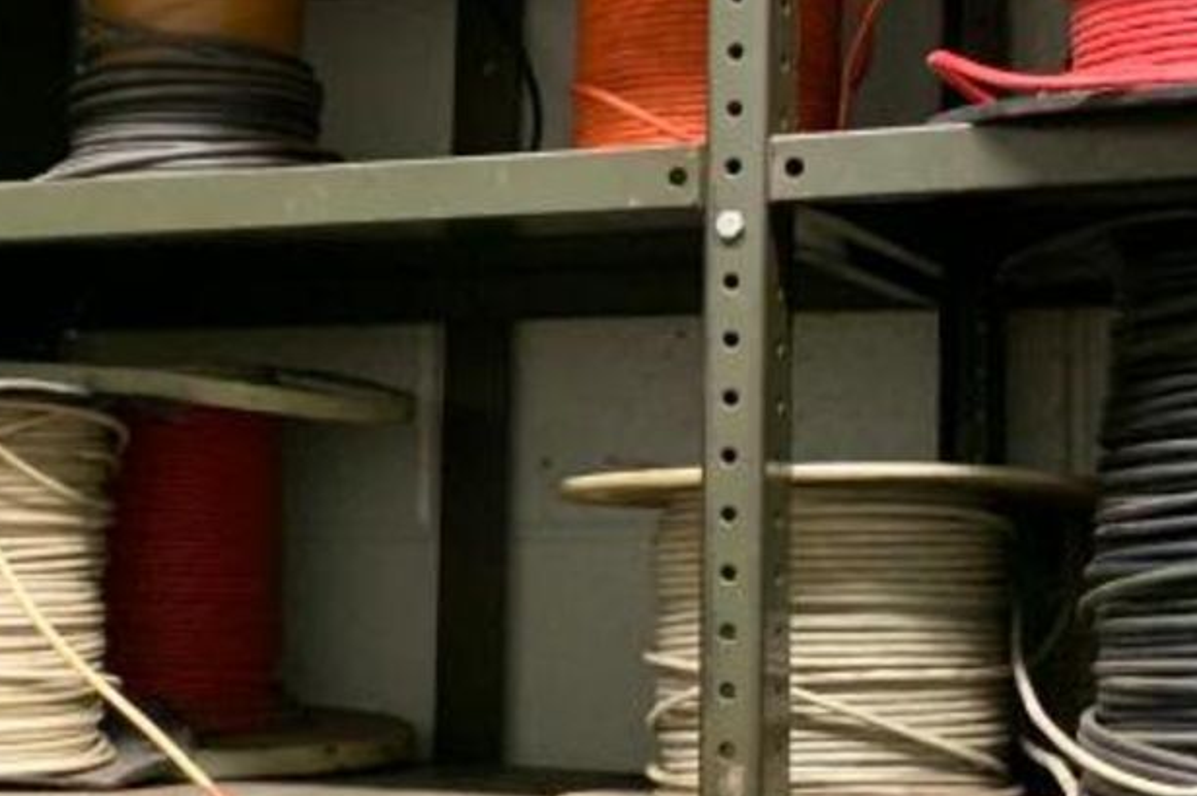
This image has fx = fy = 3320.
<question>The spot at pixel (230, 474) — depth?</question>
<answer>2.23 m.</answer>
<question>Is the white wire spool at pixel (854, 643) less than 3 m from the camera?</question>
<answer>Yes.</answer>
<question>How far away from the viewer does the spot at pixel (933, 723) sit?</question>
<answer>1.78 m.</answer>
